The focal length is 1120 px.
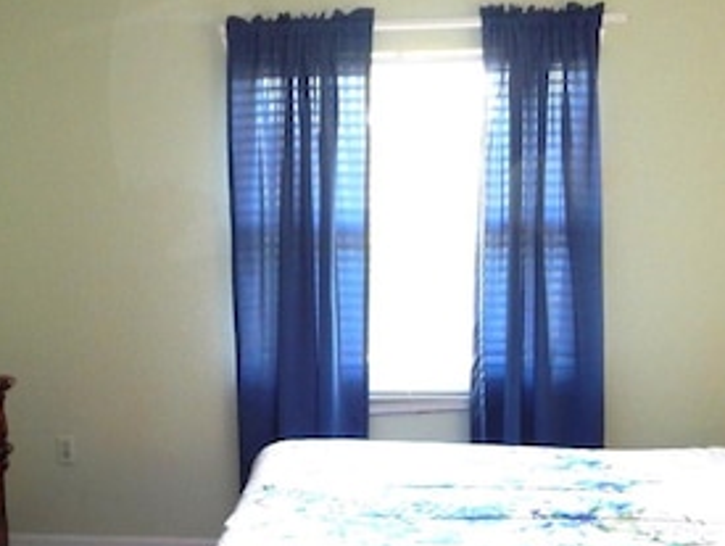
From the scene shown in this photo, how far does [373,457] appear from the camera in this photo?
340cm

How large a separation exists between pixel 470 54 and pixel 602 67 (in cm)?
49

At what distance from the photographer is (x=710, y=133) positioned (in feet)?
14.1

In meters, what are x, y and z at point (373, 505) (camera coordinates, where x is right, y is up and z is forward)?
(0.03, -0.62, 2.95)

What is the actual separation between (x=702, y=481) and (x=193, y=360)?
2.04 meters

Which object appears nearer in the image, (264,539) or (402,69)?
(264,539)

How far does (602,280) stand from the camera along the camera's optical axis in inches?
168

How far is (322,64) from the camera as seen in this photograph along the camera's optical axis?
424 cm

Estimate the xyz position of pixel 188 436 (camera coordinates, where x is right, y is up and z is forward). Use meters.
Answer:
(-0.71, -0.66, 4.46)

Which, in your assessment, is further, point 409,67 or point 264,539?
point 409,67

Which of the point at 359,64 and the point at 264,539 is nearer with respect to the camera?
the point at 264,539

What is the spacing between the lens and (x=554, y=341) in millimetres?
4280

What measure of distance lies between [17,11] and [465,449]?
2459 mm

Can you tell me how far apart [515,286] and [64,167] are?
71.9 inches

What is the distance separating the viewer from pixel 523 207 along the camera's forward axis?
166 inches

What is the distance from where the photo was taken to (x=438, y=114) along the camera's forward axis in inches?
173

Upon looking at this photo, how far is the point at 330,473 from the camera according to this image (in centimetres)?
322

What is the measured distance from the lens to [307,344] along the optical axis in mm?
4294

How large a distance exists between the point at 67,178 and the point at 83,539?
1490mm

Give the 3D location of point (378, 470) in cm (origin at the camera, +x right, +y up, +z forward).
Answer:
(4, -58, 326)

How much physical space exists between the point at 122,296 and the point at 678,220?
7.10ft
